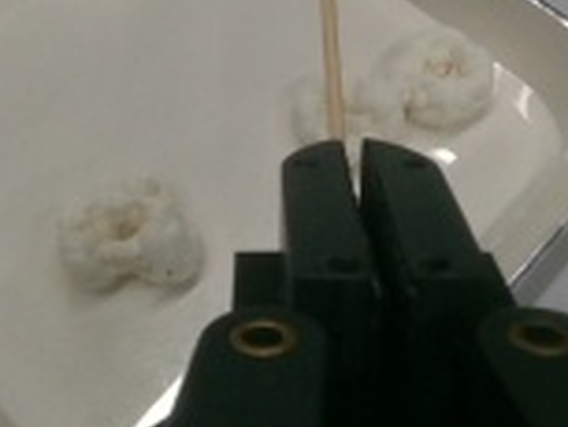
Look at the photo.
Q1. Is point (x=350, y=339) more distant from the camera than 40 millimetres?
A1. Yep.

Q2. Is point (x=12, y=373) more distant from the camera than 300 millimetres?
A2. Nope.

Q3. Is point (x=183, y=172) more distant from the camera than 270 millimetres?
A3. Nope.

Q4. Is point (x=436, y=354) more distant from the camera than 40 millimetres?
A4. Yep.

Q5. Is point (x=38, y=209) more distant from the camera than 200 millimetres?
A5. Nope.

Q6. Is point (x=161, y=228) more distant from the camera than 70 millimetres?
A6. Yep.

